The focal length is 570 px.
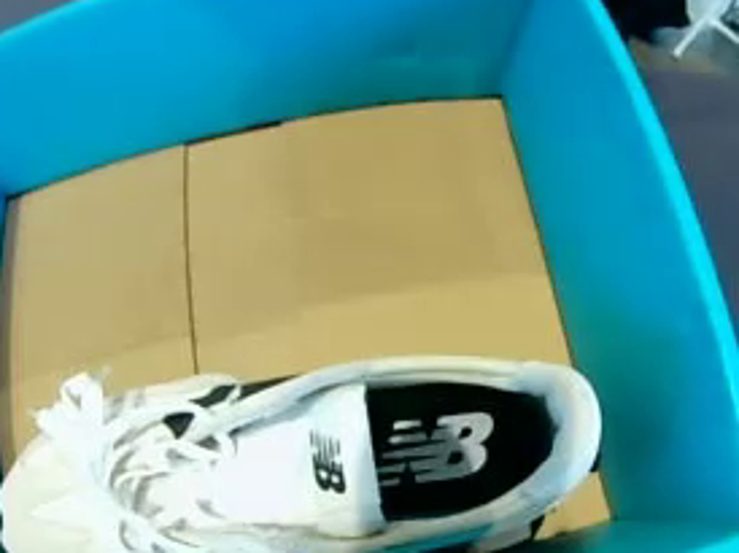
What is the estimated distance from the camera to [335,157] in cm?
35.5

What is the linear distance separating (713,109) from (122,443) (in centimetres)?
46.4

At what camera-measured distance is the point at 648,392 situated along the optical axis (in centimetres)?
22.3

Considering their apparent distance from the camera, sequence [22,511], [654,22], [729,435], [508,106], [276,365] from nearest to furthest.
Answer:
[729,435], [22,511], [276,365], [508,106], [654,22]

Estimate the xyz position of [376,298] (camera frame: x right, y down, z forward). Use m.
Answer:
(0.004, 0.012, 0.320)

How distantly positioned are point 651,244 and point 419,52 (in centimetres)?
18.8

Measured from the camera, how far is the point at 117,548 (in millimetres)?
200

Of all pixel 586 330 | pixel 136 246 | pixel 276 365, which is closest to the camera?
pixel 586 330

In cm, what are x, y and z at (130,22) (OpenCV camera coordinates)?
(-12.8, -13.6, 25.8)

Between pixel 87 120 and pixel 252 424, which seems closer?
pixel 252 424

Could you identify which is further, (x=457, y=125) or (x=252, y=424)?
(x=457, y=125)

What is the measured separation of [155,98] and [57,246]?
4.41 inches

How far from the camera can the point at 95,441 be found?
0.21 meters

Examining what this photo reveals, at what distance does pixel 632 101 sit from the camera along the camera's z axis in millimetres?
212

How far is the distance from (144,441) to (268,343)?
11.2 cm

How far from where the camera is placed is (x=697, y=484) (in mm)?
185

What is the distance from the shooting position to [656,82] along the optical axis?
0.40m

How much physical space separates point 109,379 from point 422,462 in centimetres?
20.2

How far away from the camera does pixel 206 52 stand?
29.4 centimetres

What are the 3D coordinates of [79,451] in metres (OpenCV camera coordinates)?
(-0.127, 0.064, 0.212)

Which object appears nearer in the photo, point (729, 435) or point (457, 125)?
point (729, 435)

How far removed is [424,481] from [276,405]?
6.2cm

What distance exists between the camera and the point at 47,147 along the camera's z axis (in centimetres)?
32.1
